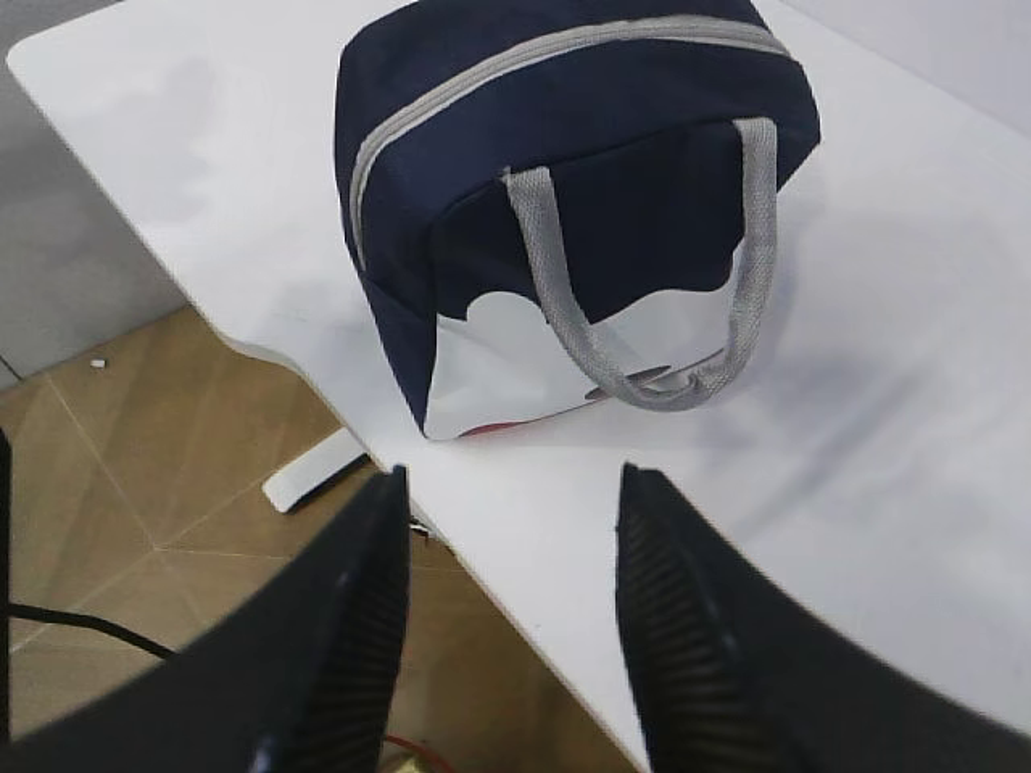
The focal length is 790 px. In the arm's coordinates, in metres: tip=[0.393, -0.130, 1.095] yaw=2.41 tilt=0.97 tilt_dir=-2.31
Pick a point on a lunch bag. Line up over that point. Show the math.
Lunch bag: pixel (559, 168)
Where the gripper would land: (492, 737)
Error right in the picture ≈ 0.024 m
Error up in the picture ≈ 0.190 m
Picture right, in the arm's axes = (cos(yaw), sin(yaw)) = (cos(2.41), sin(2.41)) = (-0.744, 0.668)
Picture up, in the arm's axes = (-sin(yaw), cos(yaw)) = (-0.668, -0.744)
Move = error right × picture right + error up × picture up = 0.024 × (-0.744, 0.668) + 0.190 × (-0.668, -0.744) = (-0.145, -0.125) m
New position = tip + move = (0.393, -0.130) + (-0.145, -0.125) = (0.248, -0.255) m
Length of the move = √((-0.145)² + (-0.125)²) = 0.191 m
Lined up already (within 0.02 m)? 0.191 ≥ 0.02, so no
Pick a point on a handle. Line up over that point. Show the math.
Handle: pixel (532, 189)
Where the gripper would land: (492, 737)
Error right in the picture ≈ 0.014 m
Error up in the picture ≈ 0.181 m
Picture right, in the arm's axes = (cos(yaw), sin(yaw)) = (cos(2.41), sin(2.41)) = (-0.744, 0.668)
Picture up, in the arm's axes = (-sin(yaw), cos(yaw)) = (-0.668, -0.744)
Move = error right × picture right + error up × picture up = 0.014 × (-0.744, 0.668) + 0.181 × (-0.668, -0.744) = (-0.131, -0.125) m
New position = tip + move = (0.393, -0.130) + (-0.131, -0.125) = (0.262, -0.255) m
Length of the move = √((-0.131)² + (-0.125)²) = 0.181 m
Lined up already (within 0.02 m)? 0.181 ≥ 0.02, so no
